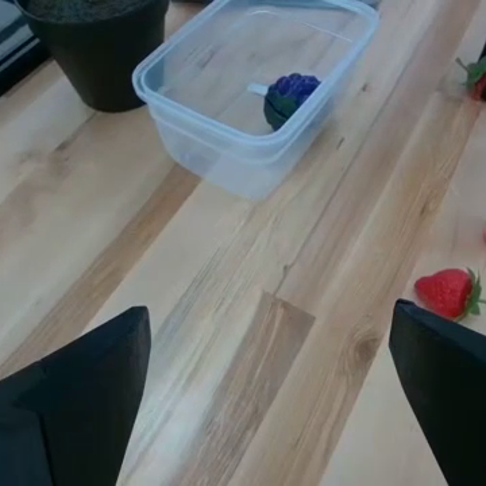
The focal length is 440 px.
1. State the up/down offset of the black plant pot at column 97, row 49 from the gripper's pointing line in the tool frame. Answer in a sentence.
Move 8.4 cm up.
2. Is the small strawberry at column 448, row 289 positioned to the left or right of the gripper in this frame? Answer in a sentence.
I'd say right.
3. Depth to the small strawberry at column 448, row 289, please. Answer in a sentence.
It's roughly 27.6 cm from the lens.
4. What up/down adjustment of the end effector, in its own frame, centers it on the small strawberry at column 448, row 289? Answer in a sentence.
Go 6.4 cm down.
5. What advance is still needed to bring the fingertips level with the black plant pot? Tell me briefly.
Still 26.7 cm.
